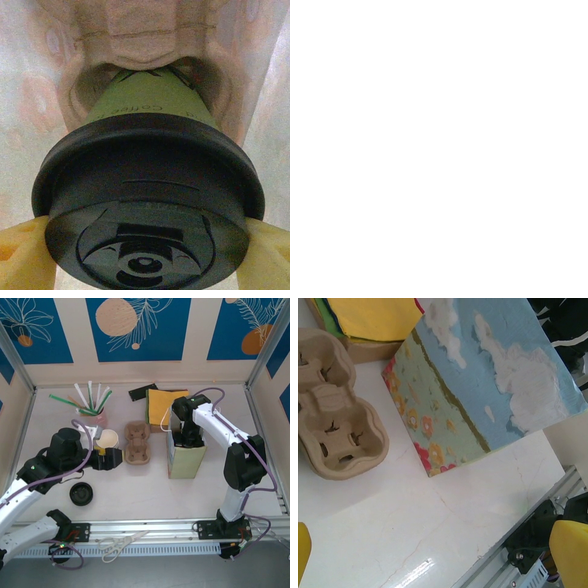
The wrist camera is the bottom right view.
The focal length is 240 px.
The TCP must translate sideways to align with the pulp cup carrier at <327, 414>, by 0.129 meters left.
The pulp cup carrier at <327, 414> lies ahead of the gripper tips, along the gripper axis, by 0.225 meters.
